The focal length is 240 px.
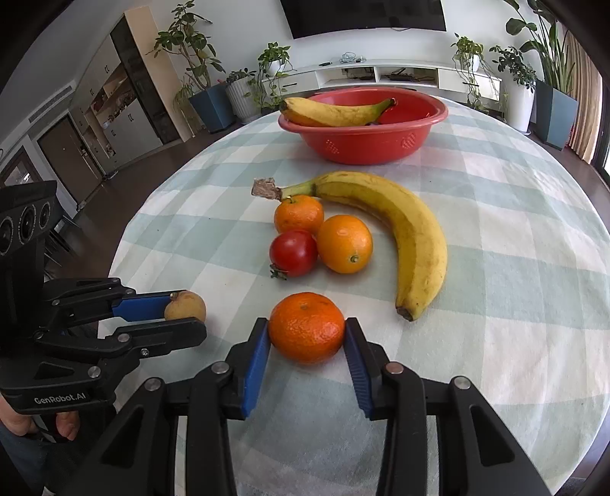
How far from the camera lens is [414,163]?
20.7 cm

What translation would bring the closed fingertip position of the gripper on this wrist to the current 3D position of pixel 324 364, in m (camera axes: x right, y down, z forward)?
(0.009, 0.017, -0.011)

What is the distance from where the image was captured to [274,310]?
0.377 ft

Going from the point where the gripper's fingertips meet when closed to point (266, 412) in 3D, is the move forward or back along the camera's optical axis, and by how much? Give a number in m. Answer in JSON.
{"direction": "back", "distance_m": 0.022}

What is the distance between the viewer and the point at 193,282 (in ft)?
0.589

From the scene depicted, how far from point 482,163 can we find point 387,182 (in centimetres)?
15.3

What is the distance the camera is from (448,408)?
5.7 centimetres

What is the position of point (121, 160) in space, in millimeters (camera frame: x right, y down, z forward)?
(-3546, -2003, 3117)

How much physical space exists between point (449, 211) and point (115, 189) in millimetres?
3918

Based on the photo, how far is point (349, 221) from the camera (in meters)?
0.136

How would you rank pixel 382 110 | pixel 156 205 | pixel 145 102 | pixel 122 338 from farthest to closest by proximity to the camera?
pixel 145 102
pixel 156 205
pixel 382 110
pixel 122 338

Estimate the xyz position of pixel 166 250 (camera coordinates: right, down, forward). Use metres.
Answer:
(-0.148, -0.015, 0.218)

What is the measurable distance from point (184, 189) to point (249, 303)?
0.239m

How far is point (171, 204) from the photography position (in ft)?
0.921

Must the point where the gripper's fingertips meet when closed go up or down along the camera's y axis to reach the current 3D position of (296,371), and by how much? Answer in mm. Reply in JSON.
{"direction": "down", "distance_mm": 22}

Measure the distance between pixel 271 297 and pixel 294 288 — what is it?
1.6cm

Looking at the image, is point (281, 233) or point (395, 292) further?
point (281, 233)

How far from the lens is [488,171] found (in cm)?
17.7

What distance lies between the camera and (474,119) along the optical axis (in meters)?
0.263

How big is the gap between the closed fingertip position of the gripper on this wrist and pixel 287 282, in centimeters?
3.9

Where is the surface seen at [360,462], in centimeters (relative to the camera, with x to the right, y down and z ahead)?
(2.6, 9.4, 7.9)

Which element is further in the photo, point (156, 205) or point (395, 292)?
point (156, 205)

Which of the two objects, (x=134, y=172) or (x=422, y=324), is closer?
(x=422, y=324)

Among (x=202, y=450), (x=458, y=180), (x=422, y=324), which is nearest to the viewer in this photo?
(x=202, y=450)

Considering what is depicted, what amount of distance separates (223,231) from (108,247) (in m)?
1.987

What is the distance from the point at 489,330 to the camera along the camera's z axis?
0.328 feet
